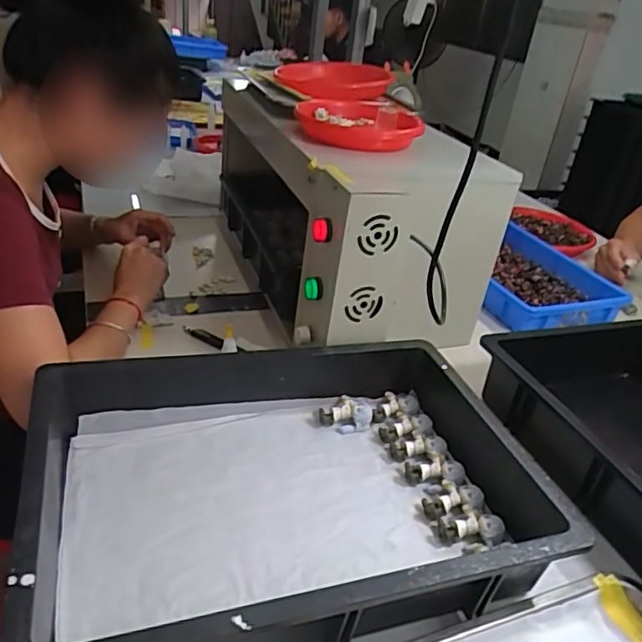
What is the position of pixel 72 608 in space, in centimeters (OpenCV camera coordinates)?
(-19.9, 23.1, 45.4)

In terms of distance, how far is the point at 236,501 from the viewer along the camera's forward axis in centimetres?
56.7

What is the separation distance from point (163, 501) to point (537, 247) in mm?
965

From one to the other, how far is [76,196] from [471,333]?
1.06 metres

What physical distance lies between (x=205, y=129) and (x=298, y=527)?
5.348 feet

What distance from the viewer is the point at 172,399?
0.62 meters

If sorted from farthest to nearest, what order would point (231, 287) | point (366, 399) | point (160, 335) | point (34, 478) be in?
point (231, 287), point (160, 335), point (366, 399), point (34, 478)

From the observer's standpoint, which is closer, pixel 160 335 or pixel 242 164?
pixel 160 335

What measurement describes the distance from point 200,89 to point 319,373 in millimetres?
1896

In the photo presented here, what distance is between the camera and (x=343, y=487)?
0.60 meters

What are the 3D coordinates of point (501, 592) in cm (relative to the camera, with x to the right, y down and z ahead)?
(16.5, 24.8, 51.8)

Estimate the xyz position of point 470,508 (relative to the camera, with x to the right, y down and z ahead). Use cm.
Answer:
(15.1, 19.1, 57.6)

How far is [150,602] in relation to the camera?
472mm

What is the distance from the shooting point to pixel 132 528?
1.712ft

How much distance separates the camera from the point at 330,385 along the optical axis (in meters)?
0.68

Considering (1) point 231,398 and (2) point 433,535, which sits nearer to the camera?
(2) point 433,535

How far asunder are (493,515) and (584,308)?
53.2 centimetres

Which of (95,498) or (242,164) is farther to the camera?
(242,164)

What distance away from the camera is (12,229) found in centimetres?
66.8

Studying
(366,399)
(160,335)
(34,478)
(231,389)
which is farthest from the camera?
(160,335)

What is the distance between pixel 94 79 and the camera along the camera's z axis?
651 millimetres

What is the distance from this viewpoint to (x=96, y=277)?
1.08 metres

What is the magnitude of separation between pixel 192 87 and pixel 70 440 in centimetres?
195.4
